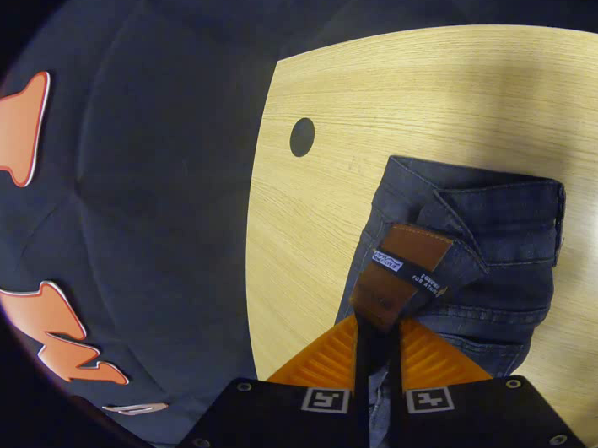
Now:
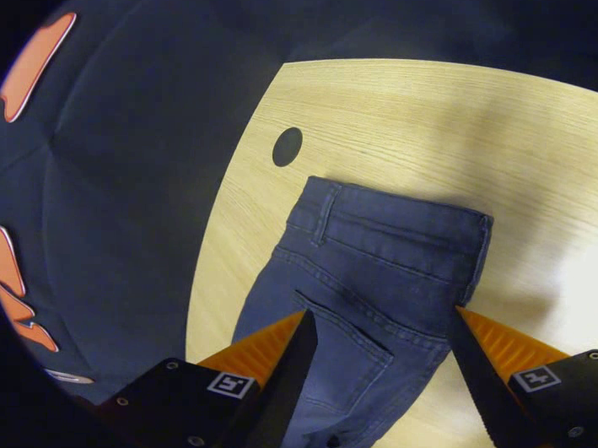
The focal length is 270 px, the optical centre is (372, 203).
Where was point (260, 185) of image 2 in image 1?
[286, 178]
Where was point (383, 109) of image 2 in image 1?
[381, 83]
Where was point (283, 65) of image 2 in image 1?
[277, 63]
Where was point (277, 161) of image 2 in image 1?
[295, 152]
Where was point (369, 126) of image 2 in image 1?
[373, 102]
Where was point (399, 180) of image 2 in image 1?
[413, 146]
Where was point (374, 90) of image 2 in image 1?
[368, 68]
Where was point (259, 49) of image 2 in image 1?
[248, 54]
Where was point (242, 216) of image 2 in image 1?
[278, 209]
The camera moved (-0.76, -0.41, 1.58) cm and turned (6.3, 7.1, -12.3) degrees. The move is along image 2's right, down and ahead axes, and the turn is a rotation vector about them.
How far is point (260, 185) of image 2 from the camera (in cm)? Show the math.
Match in image 1: (286, 178)
Lens distortion: too large to triangulate
Depth by eye: about 35.4 cm
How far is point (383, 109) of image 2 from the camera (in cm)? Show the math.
Match in image 1: (381, 83)
Lens distortion: too large to triangulate
Depth by eye: about 27.7 cm
